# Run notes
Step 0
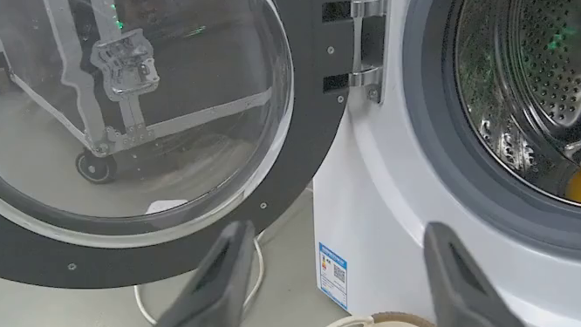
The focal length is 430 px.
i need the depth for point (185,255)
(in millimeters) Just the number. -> 487
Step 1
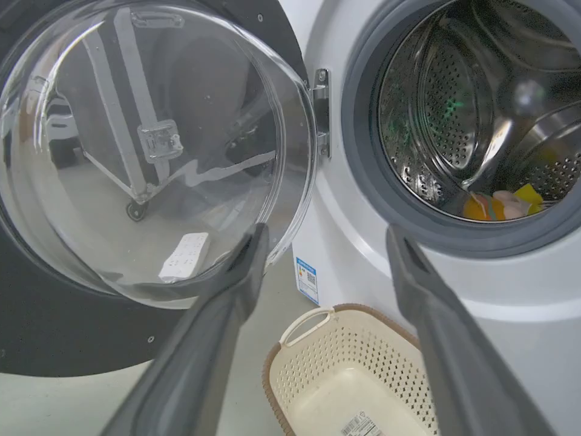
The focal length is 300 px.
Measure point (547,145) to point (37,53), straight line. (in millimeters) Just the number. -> 800
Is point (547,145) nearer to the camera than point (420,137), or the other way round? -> point (547,145)
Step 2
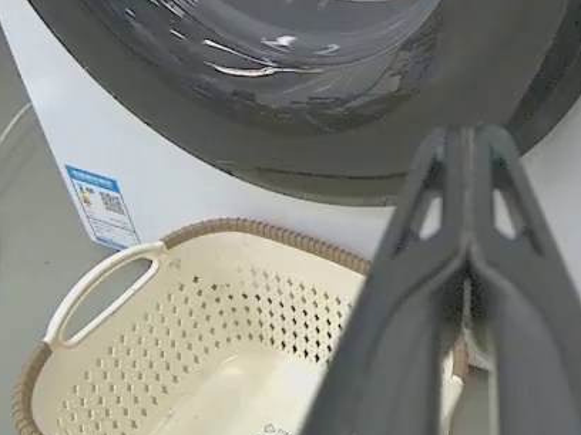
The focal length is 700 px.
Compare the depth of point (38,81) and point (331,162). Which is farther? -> point (38,81)
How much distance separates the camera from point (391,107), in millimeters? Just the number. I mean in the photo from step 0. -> 500
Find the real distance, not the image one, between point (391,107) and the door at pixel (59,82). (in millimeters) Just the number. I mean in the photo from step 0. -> 332
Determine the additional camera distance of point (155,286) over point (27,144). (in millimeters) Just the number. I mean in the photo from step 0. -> 491
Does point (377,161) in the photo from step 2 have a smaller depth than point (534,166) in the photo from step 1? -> yes
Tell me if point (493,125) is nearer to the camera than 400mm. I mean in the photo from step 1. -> no
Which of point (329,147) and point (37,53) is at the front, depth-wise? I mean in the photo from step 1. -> point (37,53)
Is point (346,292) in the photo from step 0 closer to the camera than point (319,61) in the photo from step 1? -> no
